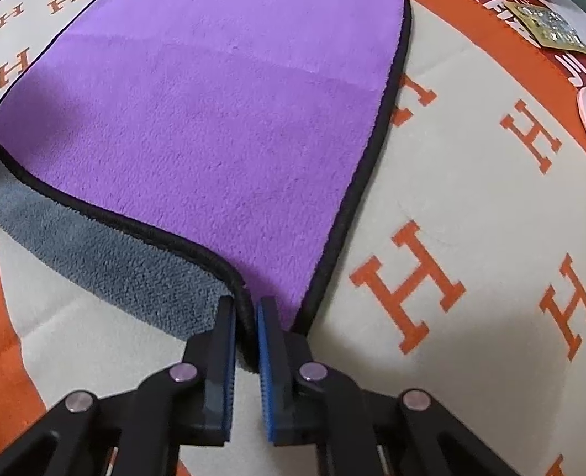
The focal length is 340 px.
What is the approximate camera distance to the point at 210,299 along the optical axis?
0.122m

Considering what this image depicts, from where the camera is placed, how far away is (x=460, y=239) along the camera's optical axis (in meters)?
0.159

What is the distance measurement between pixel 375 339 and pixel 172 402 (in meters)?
0.102

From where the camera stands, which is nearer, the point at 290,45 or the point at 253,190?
the point at 253,190

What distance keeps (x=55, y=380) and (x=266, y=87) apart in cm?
20.2

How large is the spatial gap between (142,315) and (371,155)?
136 mm

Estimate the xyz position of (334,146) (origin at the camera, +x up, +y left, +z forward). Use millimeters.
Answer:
(47, -22, 170)

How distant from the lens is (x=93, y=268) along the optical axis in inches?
5.41

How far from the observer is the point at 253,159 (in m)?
0.167

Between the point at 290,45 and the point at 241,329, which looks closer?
the point at 241,329

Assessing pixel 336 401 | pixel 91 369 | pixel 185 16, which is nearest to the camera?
pixel 336 401

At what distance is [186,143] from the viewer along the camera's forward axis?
0.171 meters

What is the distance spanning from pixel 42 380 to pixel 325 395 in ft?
0.507

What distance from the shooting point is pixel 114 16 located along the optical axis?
8.49 inches

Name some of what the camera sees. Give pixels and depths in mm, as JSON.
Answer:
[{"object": "grey underside", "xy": [111, 246], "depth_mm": 140}]

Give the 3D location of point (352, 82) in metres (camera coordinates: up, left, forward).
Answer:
(0.092, -0.038, 0.185)

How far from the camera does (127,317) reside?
0.472ft

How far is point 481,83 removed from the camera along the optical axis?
0.642 ft
